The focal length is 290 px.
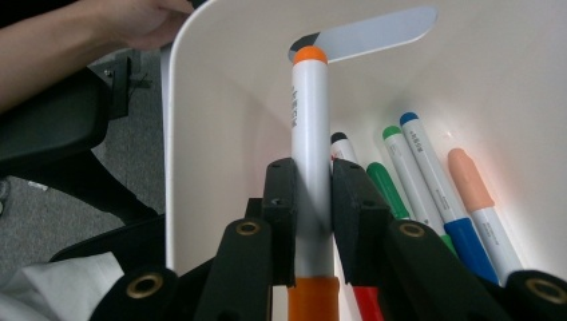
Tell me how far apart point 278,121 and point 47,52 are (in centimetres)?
22.0

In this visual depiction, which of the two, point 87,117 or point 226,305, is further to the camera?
point 87,117

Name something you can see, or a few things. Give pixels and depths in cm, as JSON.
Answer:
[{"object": "orange-capped marker", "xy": [308, 134], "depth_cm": 10.1}]

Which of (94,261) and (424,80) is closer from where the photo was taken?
(424,80)

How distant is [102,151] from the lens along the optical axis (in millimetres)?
1128

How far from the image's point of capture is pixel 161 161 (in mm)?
1078

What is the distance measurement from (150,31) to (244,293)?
0.955 ft

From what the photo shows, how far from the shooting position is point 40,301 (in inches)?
12.17

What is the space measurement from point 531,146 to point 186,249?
0.201 meters

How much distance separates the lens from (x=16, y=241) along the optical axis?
3.378 feet

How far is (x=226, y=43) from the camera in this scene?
14.3 cm

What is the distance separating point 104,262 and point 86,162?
122 millimetres

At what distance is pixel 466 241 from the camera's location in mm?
187

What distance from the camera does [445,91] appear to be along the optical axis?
0.207 meters

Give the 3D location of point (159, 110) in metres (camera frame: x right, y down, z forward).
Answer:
(-0.497, -0.202, 1.167)

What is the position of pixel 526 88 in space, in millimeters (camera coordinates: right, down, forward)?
(139, -41, 165)

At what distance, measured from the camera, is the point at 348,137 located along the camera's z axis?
0.777 ft

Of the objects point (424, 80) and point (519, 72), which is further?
point (424, 80)
